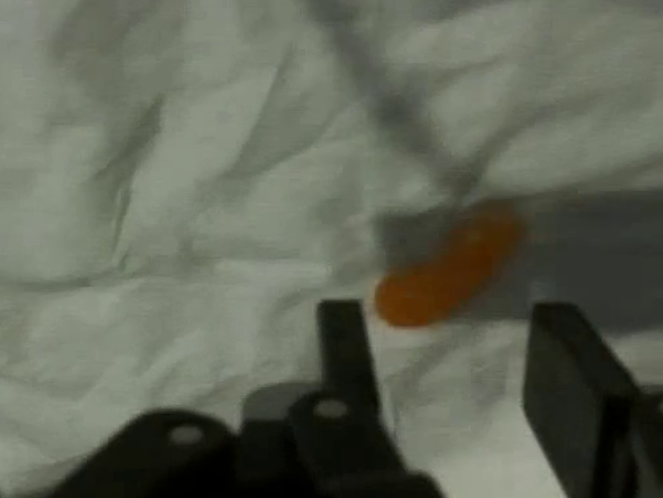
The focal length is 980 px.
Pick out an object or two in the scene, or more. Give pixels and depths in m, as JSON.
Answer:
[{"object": "white sheet", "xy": [124, 146], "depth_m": 0.175}]

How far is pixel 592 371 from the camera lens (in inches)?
5.65

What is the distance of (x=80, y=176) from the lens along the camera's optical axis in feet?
0.587

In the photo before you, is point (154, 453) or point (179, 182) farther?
point (179, 182)

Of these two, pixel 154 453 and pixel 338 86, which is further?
pixel 338 86

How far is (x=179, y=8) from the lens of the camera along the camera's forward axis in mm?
156

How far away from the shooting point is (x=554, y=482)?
25.0cm

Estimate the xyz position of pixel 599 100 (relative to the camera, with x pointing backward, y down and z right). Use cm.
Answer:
(-17.5, -2.6, 4.6)

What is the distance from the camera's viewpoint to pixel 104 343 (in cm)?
21.2

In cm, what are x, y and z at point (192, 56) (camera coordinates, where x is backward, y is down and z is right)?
(-16.3, -3.2, -2.3)

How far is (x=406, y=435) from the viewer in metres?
0.238

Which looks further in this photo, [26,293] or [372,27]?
[26,293]

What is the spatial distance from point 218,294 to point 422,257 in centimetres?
4.3

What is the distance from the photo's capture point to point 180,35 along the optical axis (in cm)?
16.0

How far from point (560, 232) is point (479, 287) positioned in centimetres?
2.0

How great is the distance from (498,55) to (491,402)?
9.5 cm

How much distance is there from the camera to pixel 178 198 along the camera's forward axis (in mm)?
184

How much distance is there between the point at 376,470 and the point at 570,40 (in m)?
0.089
